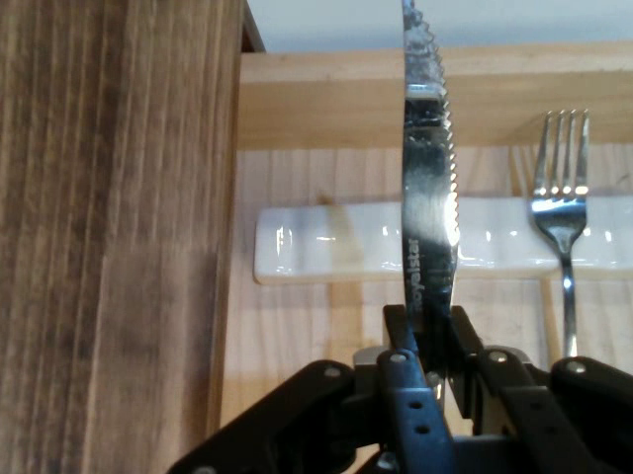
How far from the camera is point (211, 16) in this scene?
26.1 cm

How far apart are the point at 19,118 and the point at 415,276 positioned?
0.634ft

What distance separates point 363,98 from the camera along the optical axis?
0.300m

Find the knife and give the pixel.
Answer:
(430,197)

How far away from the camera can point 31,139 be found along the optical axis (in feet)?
0.856

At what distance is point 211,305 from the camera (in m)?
0.240

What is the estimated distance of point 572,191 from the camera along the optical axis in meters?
0.316

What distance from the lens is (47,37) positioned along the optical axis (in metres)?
0.270

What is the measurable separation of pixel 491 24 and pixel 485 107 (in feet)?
0.400

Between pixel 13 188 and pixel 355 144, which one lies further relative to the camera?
pixel 355 144

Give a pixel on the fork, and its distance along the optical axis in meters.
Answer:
(562, 217), 0.317 meters

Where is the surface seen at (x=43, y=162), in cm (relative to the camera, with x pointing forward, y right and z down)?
(25.9, -11.7, -3.2)

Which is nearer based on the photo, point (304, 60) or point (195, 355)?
point (195, 355)

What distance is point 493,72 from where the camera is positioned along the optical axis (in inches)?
10.98

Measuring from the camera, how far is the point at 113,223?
9.84 inches

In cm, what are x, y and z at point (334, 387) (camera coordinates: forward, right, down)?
(12.7, 0.4, 3.2)

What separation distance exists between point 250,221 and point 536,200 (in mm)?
162

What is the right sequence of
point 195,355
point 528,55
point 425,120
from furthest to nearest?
1. point 528,55
2. point 195,355
3. point 425,120

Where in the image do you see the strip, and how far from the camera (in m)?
(336, 242), 0.333 m

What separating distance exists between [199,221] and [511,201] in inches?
6.93
